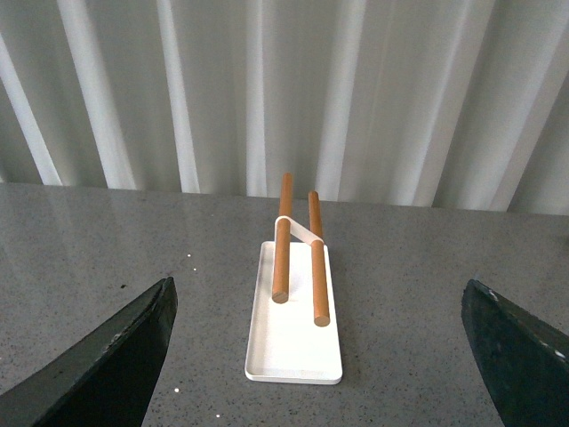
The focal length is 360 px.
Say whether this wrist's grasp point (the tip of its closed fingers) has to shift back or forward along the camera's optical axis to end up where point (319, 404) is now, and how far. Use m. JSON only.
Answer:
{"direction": "forward", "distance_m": 0.250}

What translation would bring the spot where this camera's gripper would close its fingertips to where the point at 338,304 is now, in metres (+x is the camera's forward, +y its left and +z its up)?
(0.373, -0.063, -0.093)

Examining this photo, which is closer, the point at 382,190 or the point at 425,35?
the point at 425,35

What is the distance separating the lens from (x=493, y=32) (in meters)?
0.572

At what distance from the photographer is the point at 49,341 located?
0.406 meters

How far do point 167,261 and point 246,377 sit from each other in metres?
0.235

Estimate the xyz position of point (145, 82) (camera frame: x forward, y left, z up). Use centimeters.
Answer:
(64.6, 25.5, 25.0)

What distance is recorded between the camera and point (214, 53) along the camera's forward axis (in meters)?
0.609

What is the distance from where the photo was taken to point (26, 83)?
24.06 inches

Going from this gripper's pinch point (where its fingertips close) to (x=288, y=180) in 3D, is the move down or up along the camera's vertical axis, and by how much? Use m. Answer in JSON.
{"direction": "up", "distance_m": 0.074}

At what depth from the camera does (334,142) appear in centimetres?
66.5

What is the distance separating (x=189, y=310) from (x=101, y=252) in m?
0.203

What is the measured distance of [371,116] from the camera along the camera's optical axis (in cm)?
64.9

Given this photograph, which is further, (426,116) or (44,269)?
(426,116)

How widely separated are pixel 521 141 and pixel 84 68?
77.6cm

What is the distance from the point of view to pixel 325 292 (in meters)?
0.330

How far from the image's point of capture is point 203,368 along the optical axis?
38.3 centimetres

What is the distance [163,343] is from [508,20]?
27.61 inches

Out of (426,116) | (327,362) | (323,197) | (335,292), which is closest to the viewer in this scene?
(327,362)

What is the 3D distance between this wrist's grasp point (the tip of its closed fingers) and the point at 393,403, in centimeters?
31.8

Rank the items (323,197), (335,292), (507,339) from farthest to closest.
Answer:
1. (323,197)
2. (335,292)
3. (507,339)

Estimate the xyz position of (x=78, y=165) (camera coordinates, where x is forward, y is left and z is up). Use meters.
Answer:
(0.746, 0.436, 0.112)

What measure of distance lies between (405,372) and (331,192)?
408 mm

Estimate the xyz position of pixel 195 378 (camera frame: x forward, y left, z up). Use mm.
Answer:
(372, 94, -168)

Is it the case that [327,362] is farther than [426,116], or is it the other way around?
[426,116]

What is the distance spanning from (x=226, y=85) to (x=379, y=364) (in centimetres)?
52.1

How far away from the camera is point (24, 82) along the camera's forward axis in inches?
23.94
